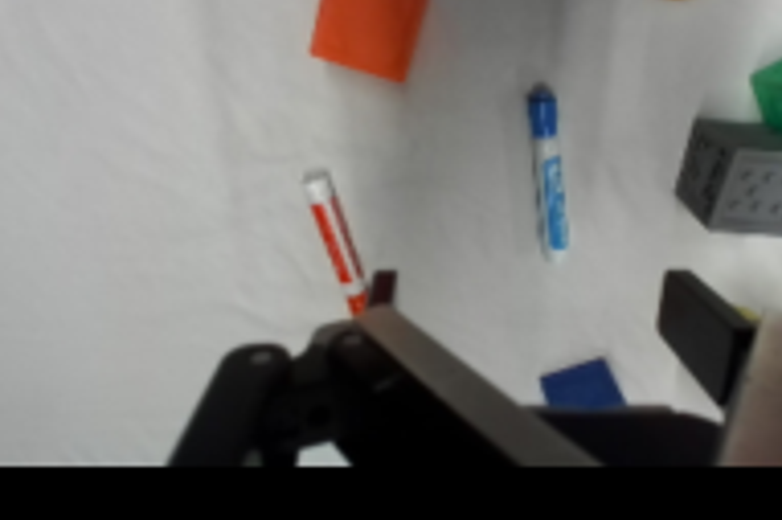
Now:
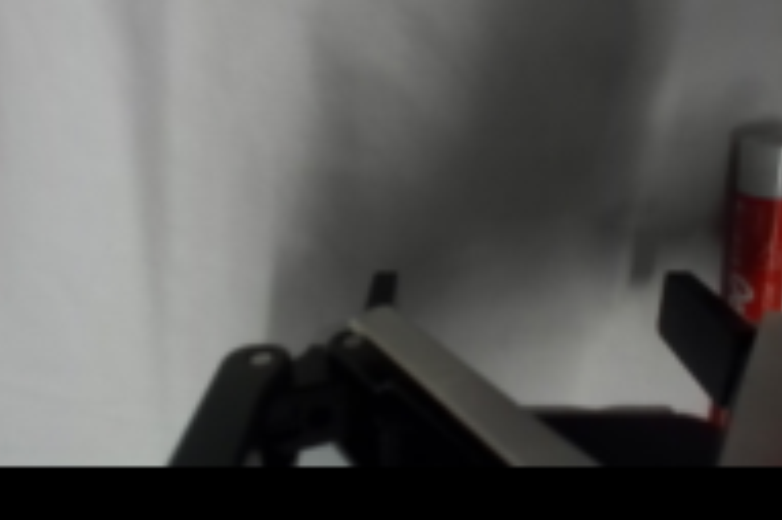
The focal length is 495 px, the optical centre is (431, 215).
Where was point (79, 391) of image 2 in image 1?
[53, 334]
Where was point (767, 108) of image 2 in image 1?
[317, 162]
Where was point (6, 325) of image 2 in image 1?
[12, 308]
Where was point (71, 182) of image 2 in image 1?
[24, 240]
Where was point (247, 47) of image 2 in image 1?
[82, 172]
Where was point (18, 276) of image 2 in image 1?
[12, 285]
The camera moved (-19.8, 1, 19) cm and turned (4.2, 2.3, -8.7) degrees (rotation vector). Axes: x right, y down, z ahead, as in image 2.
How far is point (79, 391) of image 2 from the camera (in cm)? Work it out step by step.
Match in image 1: (53, 334)
Lens distortion: small
Without the rotation = (53, 334) rotated by (-4.2, -2.3, 8.7) degrees = (-4, 314)
Parallax in x = -4 - 79 = -83 px
Pixels from centre = -4 - 431 = -435 px
Depth = (focal length * move right - pixels from centre * move ahead) / parallax = (495 * (-19.8) - (-435) * 19) / (-83) = (-9801 - (-8265)) / (-83) = -1536 / (-83) = 18.5 cm
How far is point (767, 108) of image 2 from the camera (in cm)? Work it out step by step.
Match in image 1: (317, 162)
Lens distortion: small
Without the rotation = (317, 162) rotated by (-4.2, -2.3, 8.7) degrees = (303, 180)
Parallax in x = 303 - 767 = -464 px
Pixels from centre = 303 - 431 = -128 px
Depth = (focal length * move right - pixels from centre * move ahead) / parallax = (495 * (-19.8) - (-128) * 19) / (-464) = (-9801 - (-2432)) / (-464) = -7369 / (-464) = 15.9 cm
